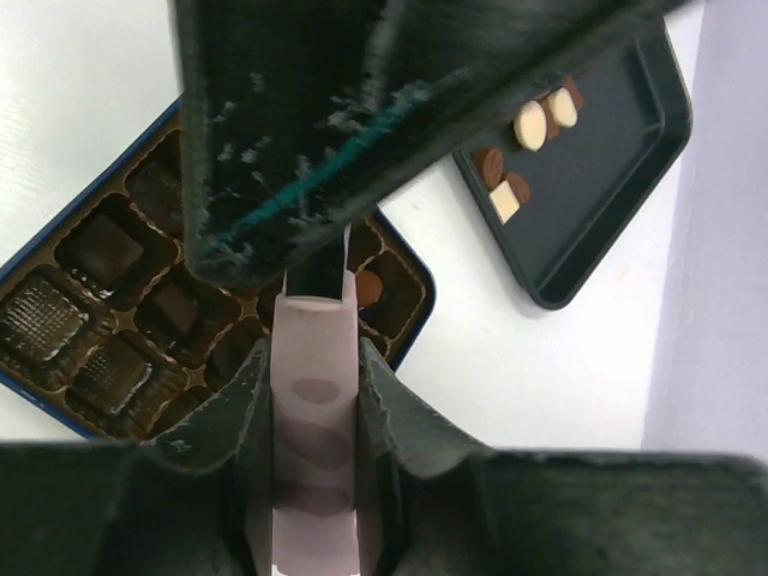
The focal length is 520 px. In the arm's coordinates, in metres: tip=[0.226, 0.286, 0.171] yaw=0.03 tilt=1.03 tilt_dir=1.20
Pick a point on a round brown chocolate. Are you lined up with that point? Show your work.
Round brown chocolate: at (489, 162)
Where the gripper would land, going straight down: (174, 328)
Gap right in the picture ≈ 0.250 m
Gap up in the picture ≈ 0.123 m
Picture right, in the arm's axes = (cos(yaw), sin(yaw)) = (cos(0.03), sin(0.03)) = (1.000, 0.030)
Picture up, in the arm's axes = (-sin(yaw), cos(yaw)) = (-0.030, 1.000)
Move = gap right × picture right + gap up × picture up = 0.250 × (1.000, 0.030) + 0.123 × (-0.030, 1.000) = (0.246, 0.131) m
New position = tip + move = (0.226, 0.286) + (0.246, 0.131) = (0.472, 0.417) m
Distance to move = √(0.246² + 0.131²) = 0.279 m
Lined up (within 0.02 m)? 0.279 ≥ 0.02, so no
